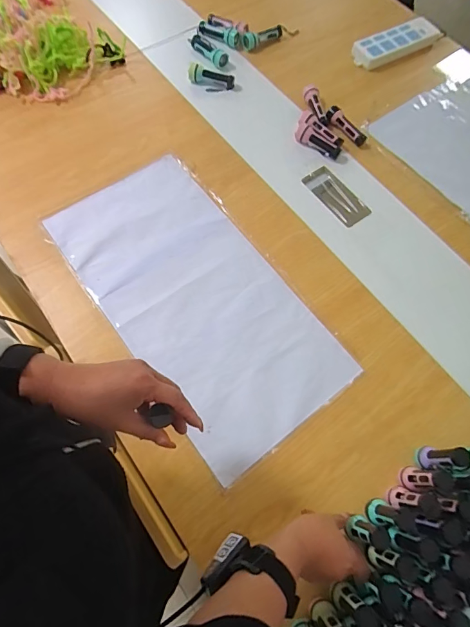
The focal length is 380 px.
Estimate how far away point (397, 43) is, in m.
0.949
